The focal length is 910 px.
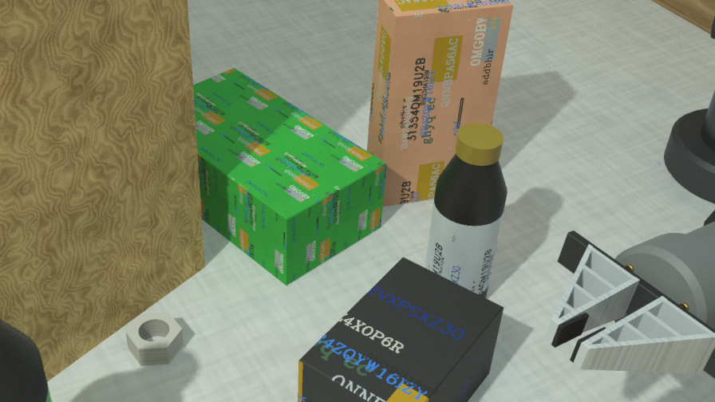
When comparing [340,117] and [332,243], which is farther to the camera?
[340,117]

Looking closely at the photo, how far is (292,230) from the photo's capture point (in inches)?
25.36

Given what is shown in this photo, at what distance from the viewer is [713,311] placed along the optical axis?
447 mm

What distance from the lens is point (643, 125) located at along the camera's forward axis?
0.870 m

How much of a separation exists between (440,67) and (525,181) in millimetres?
161

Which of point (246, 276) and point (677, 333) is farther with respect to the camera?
point (246, 276)

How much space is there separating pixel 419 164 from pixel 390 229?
0.187ft

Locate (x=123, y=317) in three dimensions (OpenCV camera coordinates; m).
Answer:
(-0.161, 0.080, 0.629)

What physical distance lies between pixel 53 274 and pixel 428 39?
30.5cm

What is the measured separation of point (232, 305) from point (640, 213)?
350 mm

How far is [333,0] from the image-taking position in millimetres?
1037

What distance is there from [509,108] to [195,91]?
0.308 metres

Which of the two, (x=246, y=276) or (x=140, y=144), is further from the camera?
(x=246, y=276)

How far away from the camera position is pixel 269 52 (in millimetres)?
938

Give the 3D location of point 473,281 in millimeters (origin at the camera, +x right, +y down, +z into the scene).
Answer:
(82, 57, 643)

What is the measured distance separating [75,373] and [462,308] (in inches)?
10.09

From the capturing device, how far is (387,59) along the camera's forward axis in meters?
0.673

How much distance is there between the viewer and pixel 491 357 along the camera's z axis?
1.982 feet

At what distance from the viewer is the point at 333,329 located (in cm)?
55.4

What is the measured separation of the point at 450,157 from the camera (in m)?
0.740

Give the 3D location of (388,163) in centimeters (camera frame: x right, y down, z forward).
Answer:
(2.4, -3.0, 72.3)

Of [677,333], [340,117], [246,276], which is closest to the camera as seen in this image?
[677,333]

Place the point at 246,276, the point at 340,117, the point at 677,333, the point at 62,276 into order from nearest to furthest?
the point at 677,333, the point at 62,276, the point at 246,276, the point at 340,117
